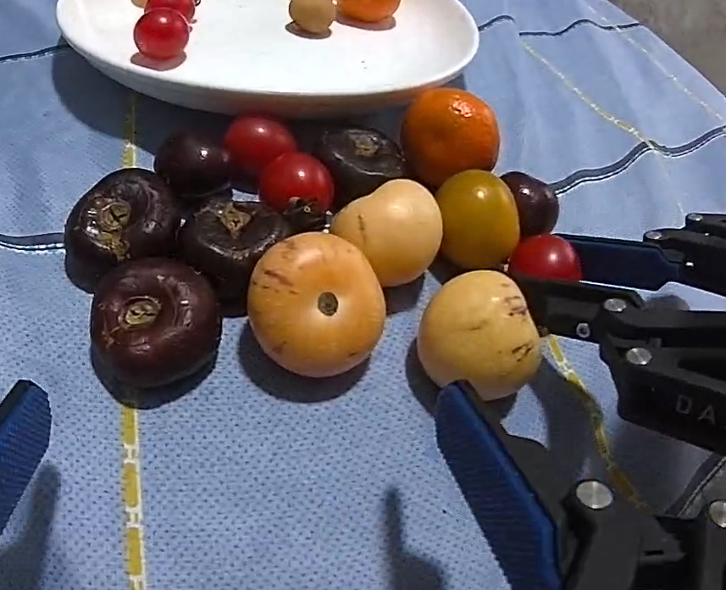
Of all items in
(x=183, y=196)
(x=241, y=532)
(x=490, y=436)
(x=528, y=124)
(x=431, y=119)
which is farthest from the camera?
(x=528, y=124)

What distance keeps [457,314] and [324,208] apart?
2.72 inches

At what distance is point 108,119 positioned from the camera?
22.5cm

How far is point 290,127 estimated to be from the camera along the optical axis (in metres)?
0.22

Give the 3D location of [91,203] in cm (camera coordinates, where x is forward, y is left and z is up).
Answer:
(16.6, 9.6, 3.2)

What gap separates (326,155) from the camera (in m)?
0.20

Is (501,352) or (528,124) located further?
(528,124)

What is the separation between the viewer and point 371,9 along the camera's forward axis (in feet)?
1.00

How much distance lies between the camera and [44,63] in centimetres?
24.6

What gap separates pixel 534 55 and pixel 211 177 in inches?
11.69

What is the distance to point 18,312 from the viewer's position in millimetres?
150

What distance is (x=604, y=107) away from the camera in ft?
1.08

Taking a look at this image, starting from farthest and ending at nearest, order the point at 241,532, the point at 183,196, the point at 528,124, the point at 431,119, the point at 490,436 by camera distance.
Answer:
1. the point at 528,124
2. the point at 431,119
3. the point at 183,196
4. the point at 241,532
5. the point at 490,436

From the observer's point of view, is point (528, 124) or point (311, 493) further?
point (528, 124)

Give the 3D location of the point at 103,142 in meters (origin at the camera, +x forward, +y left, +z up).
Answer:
(0.214, 0.119, 0.071)

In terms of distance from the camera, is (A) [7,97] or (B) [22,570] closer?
(B) [22,570]

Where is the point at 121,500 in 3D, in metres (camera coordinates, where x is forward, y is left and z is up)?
(0.127, 0.064, -0.060)

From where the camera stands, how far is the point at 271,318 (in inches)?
5.78

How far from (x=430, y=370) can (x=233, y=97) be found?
0.13m

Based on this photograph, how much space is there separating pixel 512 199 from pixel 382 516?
0.12 m

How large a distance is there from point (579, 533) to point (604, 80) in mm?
381

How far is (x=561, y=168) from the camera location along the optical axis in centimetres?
27.1

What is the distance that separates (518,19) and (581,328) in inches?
14.26
